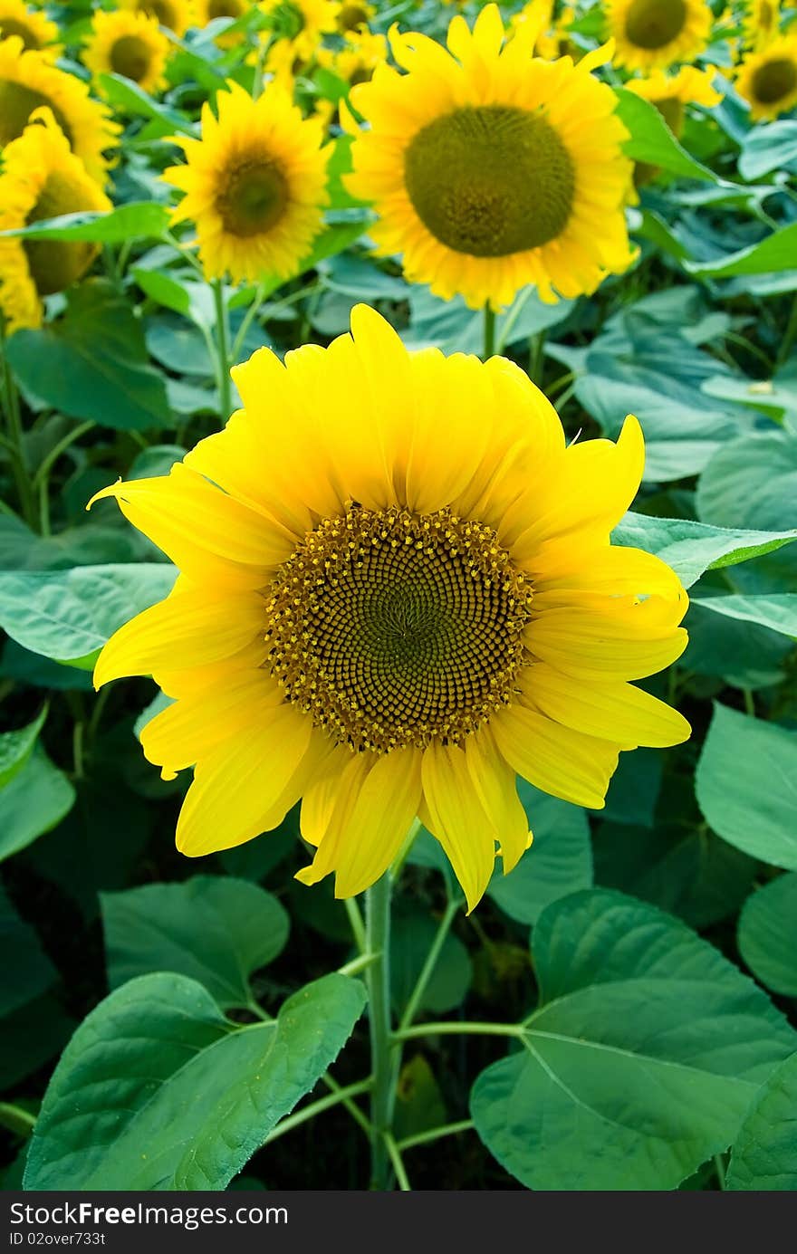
Tell me the width of the sunflower center disk @ (398, 626) in the real world. Answer in mm. A rough figure will do. about 92 millimeters
Edge to edge, how wide is the yellow petal @ (458, 819) (mm)? A rough figure will do. about 20 millimeters
